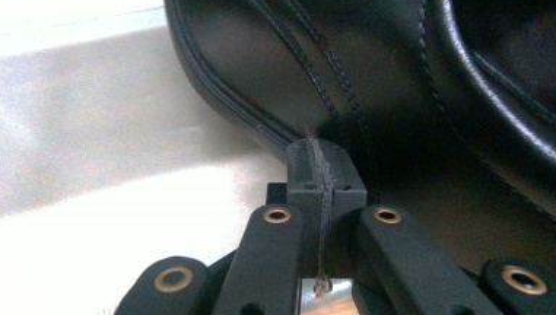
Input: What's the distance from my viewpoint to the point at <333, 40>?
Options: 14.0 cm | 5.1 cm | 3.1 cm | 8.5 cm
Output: 8.5 cm
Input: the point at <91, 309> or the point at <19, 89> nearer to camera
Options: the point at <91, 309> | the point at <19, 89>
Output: the point at <91, 309>
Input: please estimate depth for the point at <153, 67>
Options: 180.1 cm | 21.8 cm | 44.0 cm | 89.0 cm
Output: 21.8 cm
